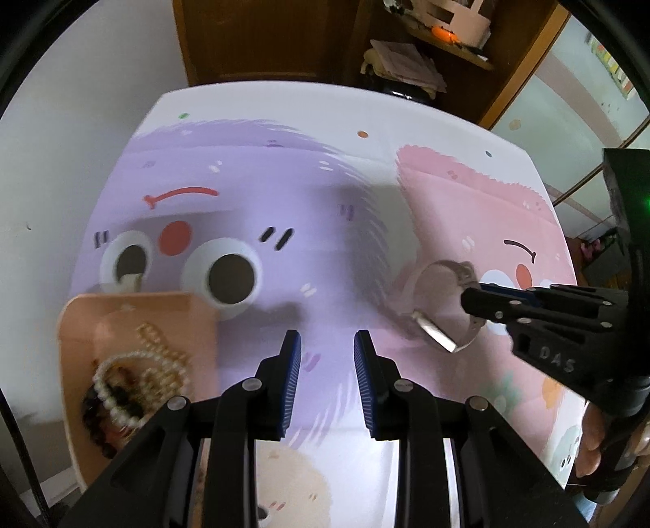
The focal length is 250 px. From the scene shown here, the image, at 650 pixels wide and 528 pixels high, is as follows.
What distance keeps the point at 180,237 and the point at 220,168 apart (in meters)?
0.08

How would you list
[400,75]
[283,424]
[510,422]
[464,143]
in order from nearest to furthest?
1. [283,424]
2. [510,422]
3. [464,143]
4. [400,75]

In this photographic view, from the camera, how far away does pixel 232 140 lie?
22.4 cm

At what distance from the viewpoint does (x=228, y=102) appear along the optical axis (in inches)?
9.66

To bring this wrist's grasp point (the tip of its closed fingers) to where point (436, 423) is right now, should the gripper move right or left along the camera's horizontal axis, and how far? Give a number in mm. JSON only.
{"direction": "right", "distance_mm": 33}

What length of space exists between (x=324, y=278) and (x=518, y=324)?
0.449 feet

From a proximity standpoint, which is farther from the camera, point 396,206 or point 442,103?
point 442,103

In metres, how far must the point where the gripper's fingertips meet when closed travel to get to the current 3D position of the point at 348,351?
0.05

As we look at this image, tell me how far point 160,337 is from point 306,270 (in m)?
0.12

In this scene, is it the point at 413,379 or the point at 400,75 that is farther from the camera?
the point at 400,75

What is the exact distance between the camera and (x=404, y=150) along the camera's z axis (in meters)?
0.25

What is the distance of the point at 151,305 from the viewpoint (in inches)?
5.57

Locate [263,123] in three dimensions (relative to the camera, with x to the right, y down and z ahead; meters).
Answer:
(-0.066, -0.170, 0.237)

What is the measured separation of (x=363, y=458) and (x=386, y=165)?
26.8 cm

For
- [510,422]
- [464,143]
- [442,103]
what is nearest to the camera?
[510,422]

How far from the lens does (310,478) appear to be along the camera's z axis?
139 mm

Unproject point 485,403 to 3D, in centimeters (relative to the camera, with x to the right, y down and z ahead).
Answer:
(5.3, 4.2, 6.1)

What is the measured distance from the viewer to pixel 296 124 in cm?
24.1

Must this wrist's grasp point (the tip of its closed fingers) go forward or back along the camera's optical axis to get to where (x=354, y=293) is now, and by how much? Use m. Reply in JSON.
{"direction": "forward", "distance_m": 0.059}

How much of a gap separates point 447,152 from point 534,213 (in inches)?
6.52

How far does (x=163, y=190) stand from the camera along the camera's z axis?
7.76 inches

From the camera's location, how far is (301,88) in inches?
10.53

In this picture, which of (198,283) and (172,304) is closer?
(172,304)

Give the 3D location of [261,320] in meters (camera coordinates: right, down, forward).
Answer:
(-0.044, 0.032, 0.174)

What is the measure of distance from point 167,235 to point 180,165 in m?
0.08

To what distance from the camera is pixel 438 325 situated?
0.619ft

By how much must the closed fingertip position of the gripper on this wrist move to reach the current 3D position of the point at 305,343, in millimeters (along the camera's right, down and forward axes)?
(-13, 13, 42)
